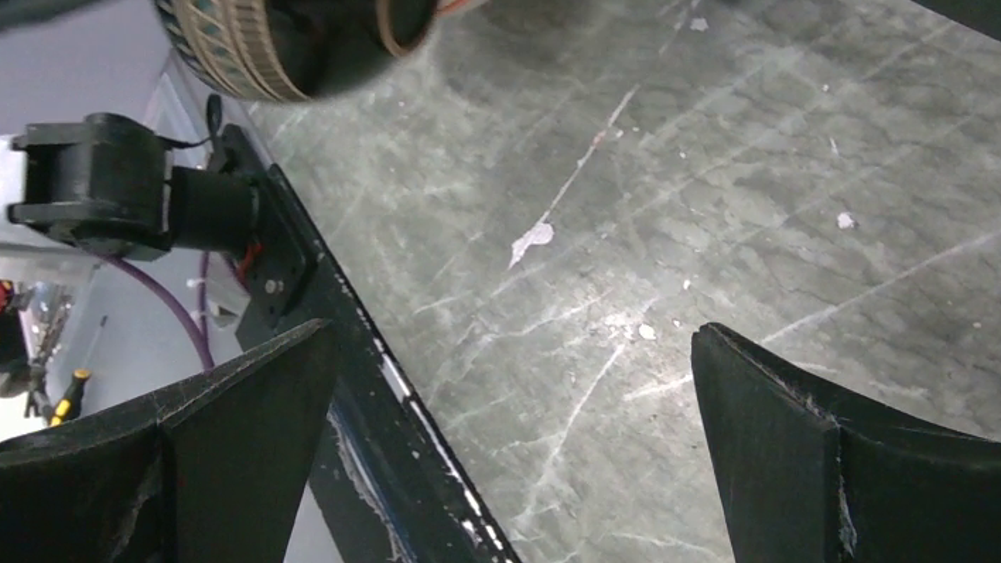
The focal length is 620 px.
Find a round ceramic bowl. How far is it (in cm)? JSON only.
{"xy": [300, 2], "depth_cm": 18.3}
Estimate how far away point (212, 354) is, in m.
0.527
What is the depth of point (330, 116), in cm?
45.9
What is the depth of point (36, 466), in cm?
6.2
